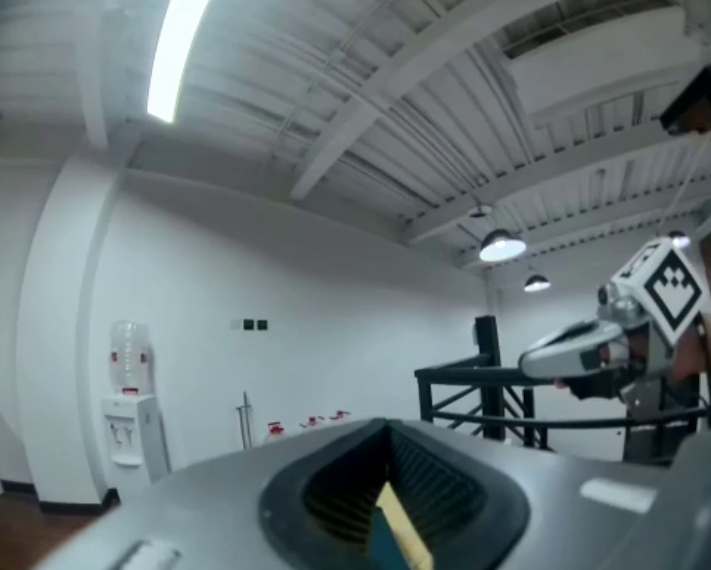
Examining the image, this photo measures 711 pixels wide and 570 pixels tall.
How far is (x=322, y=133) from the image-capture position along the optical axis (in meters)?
1.738

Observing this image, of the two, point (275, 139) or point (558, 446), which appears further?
point (558, 446)

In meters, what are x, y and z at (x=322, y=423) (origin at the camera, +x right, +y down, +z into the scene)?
(-0.313, 1.185, 1.703)

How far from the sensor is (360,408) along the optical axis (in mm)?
2086

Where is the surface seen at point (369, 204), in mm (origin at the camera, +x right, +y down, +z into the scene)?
(166, -1029, 2799)

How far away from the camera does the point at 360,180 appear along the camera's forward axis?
93.44 inches

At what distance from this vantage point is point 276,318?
73.85 inches

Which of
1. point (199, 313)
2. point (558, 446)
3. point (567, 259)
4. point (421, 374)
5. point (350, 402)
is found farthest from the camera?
point (567, 259)

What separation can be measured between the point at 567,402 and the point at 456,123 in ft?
15.901

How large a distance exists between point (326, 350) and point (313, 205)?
1.491 m

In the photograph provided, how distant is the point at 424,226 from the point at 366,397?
2.326 metres

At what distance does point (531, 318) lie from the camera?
13.303 feet

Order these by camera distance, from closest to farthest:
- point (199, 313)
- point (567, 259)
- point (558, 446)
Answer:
point (199, 313) → point (558, 446) → point (567, 259)

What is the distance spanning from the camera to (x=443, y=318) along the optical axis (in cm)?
338.4

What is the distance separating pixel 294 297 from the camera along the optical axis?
2.028m

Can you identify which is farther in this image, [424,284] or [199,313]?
[424,284]

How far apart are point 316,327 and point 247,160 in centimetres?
174.4

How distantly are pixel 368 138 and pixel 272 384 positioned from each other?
2.268 meters

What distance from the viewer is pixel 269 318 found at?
6.036 ft

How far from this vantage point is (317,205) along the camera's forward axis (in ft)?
7.776

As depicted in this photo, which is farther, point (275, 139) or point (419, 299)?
point (419, 299)

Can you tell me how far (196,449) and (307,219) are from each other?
2255 millimetres

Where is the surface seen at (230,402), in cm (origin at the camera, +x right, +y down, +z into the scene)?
(-98.0, 86.4, 146.3)
